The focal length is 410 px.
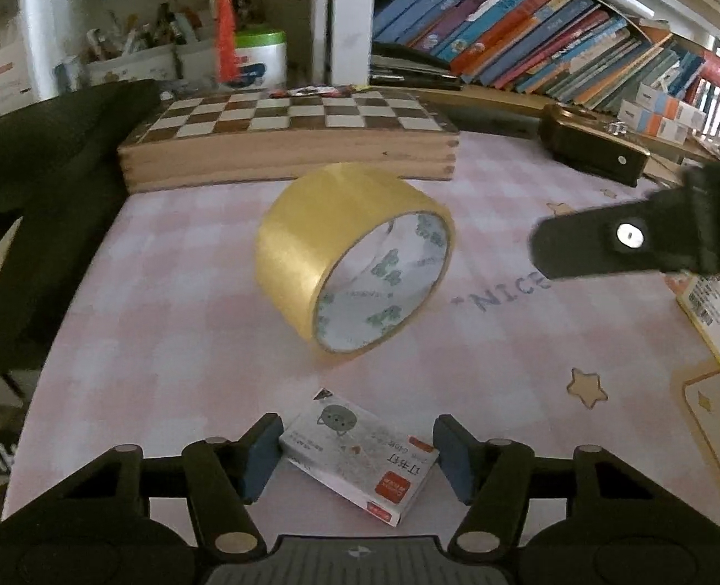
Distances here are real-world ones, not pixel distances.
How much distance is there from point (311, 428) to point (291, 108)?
30.3cm

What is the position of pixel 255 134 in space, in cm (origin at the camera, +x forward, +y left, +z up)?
(30.3, 8.2, 12.6)

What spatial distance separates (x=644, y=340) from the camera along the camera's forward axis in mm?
224

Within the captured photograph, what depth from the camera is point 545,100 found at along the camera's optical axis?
1.723ft

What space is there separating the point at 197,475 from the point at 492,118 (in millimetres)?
535

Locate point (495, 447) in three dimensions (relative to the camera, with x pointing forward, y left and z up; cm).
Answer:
(9.7, -3.5, -3.9)

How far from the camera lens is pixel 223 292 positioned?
0.757 ft

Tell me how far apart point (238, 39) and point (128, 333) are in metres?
0.399

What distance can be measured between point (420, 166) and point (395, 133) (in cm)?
3.7

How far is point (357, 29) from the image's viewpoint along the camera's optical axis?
1.241ft

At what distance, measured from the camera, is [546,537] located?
0.179ft

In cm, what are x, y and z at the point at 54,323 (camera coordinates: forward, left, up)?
(20.9, 19.4, -1.5)

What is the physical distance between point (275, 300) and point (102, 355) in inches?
4.26

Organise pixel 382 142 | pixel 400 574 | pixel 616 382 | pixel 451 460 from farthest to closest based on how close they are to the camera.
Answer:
pixel 382 142, pixel 616 382, pixel 451 460, pixel 400 574

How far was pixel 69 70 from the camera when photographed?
426mm

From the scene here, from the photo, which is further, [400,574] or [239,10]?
[239,10]

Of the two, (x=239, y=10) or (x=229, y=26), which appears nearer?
(x=229, y=26)

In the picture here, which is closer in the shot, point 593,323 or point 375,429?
point 375,429

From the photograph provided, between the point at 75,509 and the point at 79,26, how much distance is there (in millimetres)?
725

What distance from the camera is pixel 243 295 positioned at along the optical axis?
230 mm

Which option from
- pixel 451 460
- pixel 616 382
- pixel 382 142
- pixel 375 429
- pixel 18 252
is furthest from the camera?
pixel 382 142

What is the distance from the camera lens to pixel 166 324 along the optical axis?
8.25 inches

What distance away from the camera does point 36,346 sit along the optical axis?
7.63 inches
